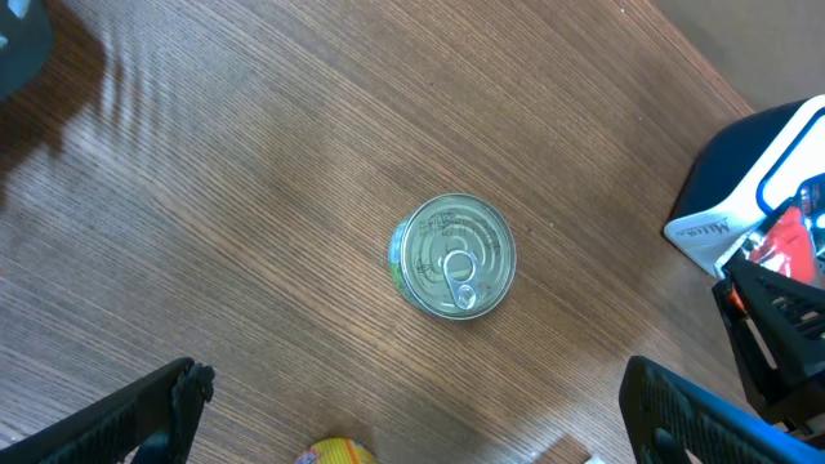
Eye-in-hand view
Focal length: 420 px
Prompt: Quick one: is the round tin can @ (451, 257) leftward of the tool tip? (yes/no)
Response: no

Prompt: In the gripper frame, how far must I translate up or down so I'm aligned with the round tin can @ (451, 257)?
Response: Go 5.1 centimeters down.

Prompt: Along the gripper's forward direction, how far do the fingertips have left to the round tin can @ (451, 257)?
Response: About 14.9 centimeters, forward only.

